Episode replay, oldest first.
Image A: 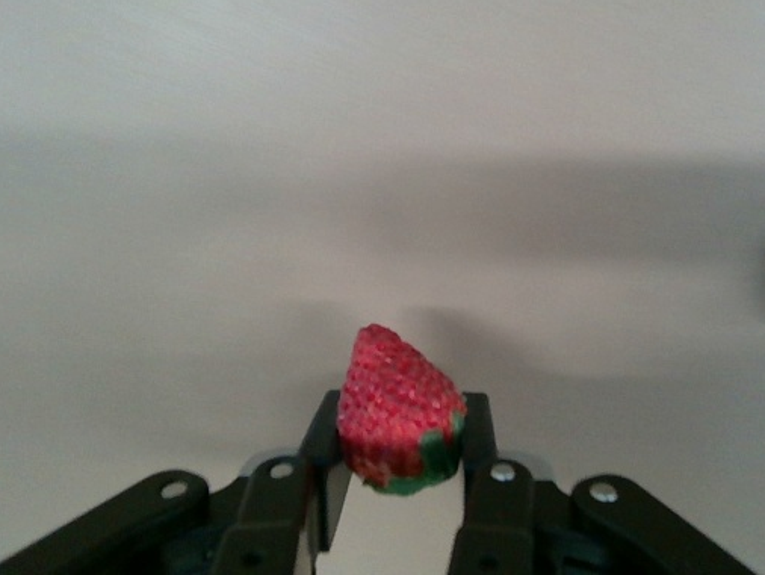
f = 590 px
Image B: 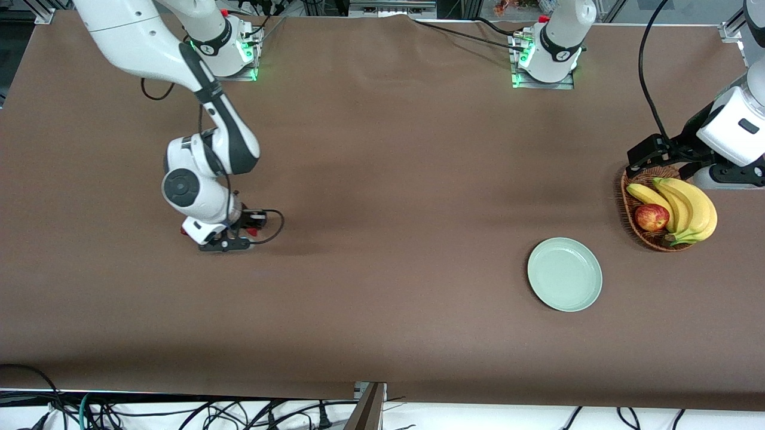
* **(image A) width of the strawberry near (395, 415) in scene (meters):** 0.03
